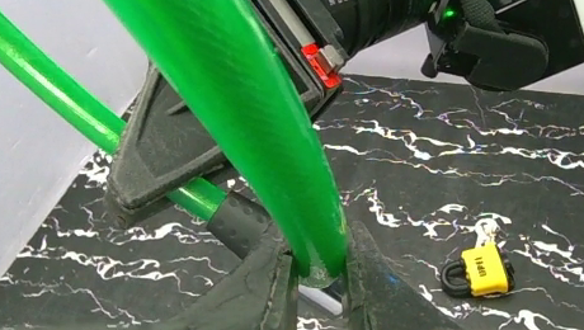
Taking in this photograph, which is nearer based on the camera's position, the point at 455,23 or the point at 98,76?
the point at 455,23

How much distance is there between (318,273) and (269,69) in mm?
55

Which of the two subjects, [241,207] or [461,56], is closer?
[241,207]

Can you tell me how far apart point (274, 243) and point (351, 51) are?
0.16 metres

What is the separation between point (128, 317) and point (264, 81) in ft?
1.95

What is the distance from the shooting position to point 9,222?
0.70 m

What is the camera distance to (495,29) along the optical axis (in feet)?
0.86

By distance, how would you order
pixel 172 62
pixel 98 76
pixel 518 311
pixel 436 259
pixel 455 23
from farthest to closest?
pixel 98 76
pixel 436 259
pixel 518 311
pixel 455 23
pixel 172 62

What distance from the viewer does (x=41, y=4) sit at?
70.1 cm

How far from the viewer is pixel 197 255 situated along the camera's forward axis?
25.67 inches

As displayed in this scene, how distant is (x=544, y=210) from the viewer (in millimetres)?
597

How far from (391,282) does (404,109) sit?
26.39 inches

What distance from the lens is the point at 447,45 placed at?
0.28m

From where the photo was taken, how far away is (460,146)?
0.68m

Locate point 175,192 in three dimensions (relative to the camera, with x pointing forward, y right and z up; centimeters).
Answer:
(19.6, -4.0, -1.0)

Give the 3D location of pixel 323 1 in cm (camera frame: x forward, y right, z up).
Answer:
(23.5, 1.4, 7.0)

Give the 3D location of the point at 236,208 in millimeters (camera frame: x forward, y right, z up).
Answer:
(200, -19, -16)

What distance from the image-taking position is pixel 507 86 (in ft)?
0.95

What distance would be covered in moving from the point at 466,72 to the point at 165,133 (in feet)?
0.55

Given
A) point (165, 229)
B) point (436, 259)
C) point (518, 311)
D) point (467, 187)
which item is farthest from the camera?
point (165, 229)

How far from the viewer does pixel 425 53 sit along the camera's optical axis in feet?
2.55

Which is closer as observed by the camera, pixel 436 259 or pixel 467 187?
pixel 436 259

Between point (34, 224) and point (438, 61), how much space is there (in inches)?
24.47
